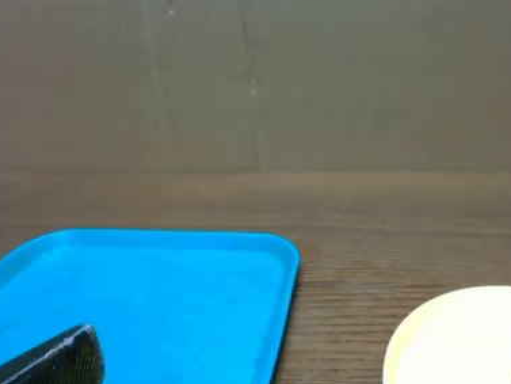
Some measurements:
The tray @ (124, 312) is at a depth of 37.9 centimetres.
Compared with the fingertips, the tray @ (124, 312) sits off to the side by 16.2 centimetres to the left.
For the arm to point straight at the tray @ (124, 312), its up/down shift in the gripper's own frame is 18.4 centimetres down.
